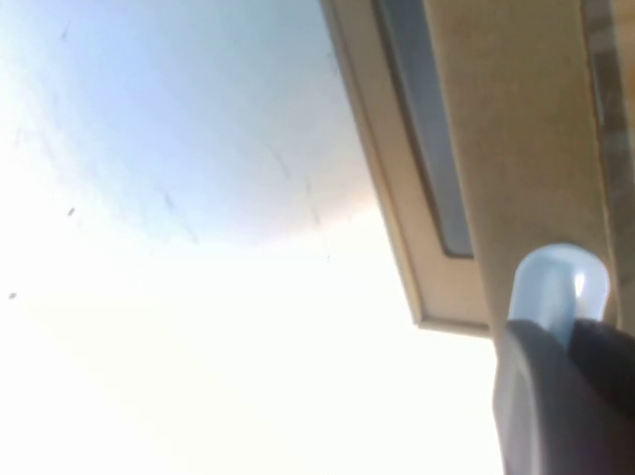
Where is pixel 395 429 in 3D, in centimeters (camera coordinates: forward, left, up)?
(39.4, -4.9, -12.1)

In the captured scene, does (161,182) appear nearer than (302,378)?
Yes

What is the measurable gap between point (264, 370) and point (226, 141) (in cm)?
11.4

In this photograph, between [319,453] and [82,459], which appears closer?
[82,459]

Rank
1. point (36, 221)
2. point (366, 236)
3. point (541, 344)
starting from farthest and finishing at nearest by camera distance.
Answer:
point (366, 236), point (36, 221), point (541, 344)

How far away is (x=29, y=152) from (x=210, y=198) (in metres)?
0.08

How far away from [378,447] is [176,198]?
20.5cm

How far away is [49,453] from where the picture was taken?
0.24 meters

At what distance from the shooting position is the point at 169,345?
273 mm

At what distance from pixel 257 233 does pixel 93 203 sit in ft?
0.28

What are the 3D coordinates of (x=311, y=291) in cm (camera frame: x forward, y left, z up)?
(33.8, 0.3, -2.9)

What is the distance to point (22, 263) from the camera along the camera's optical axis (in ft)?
0.75

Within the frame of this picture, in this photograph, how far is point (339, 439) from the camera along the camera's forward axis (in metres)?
0.36

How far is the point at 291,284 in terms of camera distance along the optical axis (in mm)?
327

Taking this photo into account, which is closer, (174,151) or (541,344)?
(541,344)

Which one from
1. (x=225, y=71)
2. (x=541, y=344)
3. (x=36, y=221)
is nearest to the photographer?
(x=541, y=344)

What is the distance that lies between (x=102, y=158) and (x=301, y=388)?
0.519 feet

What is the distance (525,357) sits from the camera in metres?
0.10

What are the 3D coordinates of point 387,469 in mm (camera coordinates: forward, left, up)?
(389, -43, -144)

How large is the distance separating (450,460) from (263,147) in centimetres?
26.9

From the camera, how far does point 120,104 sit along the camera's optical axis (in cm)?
25.5

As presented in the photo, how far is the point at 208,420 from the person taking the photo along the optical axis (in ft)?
0.95

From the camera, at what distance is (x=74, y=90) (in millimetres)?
241
